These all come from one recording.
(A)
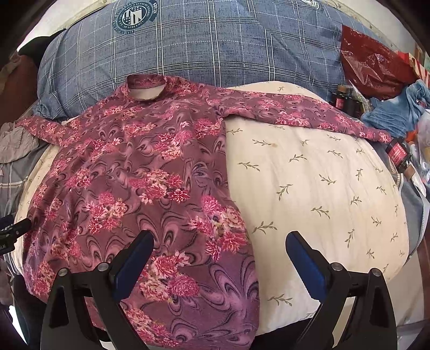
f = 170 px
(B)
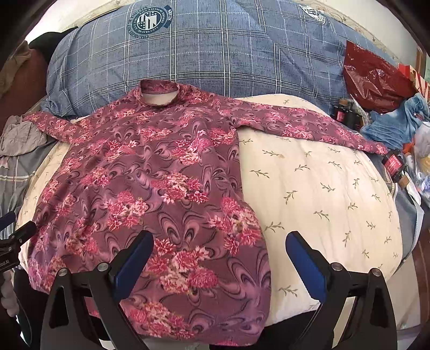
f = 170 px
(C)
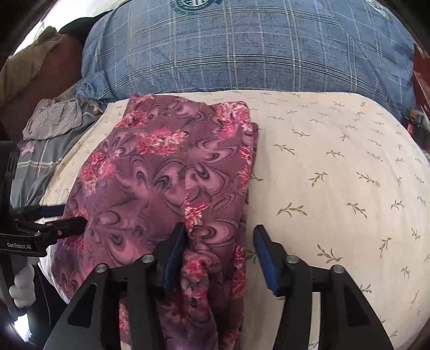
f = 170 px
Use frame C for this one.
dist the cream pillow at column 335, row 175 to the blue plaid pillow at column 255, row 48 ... 325 mm
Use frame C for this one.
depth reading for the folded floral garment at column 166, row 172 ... 139 mm
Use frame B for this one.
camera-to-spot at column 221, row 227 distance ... 172 mm
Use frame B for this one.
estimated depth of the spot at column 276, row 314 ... 128 mm
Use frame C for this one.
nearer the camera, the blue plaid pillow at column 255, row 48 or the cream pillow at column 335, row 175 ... The cream pillow
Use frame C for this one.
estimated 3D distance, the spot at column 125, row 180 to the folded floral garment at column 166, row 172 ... 39 mm
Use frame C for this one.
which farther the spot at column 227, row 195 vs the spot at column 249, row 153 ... The spot at column 249, row 153
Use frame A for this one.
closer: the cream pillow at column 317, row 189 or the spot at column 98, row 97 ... The cream pillow at column 317, row 189
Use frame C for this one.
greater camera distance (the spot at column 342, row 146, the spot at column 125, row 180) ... The spot at column 342, row 146
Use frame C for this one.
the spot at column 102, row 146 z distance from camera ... 174 mm
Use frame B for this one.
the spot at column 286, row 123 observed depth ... 309 mm
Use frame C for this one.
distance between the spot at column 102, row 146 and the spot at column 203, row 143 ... 140 mm
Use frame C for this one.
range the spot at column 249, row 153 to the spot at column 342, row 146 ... 137 mm
